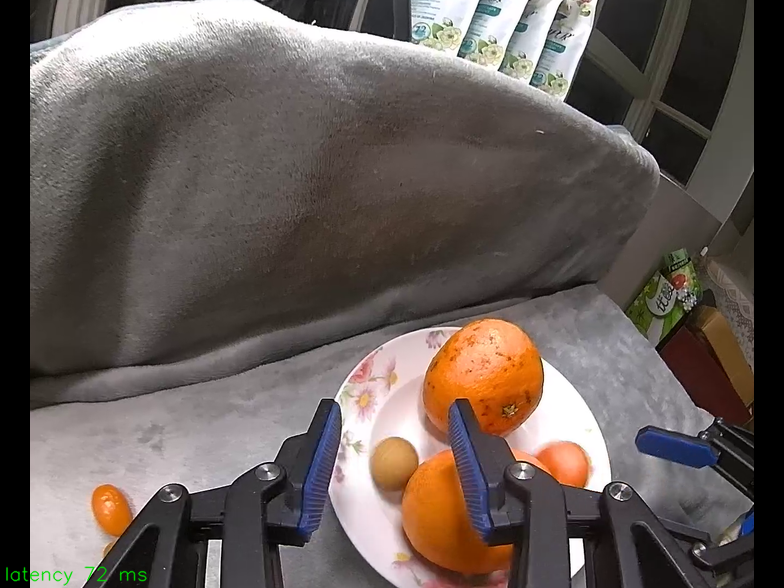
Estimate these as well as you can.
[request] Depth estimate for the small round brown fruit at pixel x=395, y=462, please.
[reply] around 145 millimeters
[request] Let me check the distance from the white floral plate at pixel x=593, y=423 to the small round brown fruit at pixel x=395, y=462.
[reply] around 144 millimeters
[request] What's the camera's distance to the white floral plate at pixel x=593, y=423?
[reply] around 187 millimeters
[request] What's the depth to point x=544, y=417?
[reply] around 203 millimeters
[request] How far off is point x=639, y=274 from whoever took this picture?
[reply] around 541 millimeters
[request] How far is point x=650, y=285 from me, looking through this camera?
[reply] around 585 millimeters
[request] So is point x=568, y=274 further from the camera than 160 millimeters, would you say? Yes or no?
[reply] yes
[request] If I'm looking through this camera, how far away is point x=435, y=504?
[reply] around 115 millimeters
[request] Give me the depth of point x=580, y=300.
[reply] around 349 millimeters
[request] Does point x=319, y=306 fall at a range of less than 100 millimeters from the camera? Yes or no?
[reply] no
